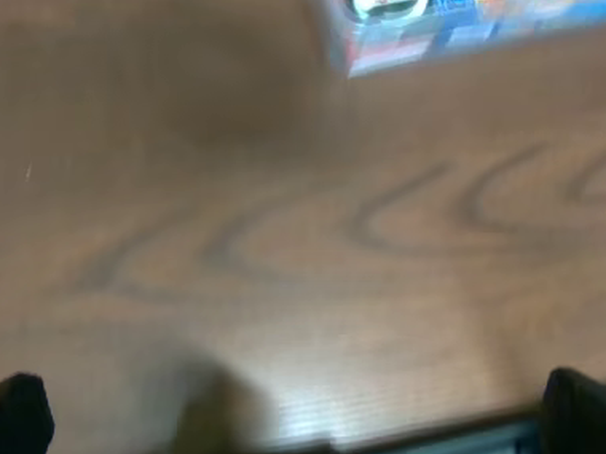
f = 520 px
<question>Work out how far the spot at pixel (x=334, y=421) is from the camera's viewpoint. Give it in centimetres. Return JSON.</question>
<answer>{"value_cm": 39.6}</answer>
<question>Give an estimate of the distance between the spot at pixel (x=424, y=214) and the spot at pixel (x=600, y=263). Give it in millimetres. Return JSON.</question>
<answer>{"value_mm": 151}</answer>
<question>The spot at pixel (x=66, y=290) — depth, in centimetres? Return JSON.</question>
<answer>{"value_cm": 38.9}</answer>
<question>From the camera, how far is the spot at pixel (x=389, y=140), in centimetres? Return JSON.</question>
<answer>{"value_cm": 43.0}</answer>
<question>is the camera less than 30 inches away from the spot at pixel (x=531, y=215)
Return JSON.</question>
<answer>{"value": true}</answer>
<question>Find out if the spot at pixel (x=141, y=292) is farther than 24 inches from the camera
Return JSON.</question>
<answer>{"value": false}</answer>
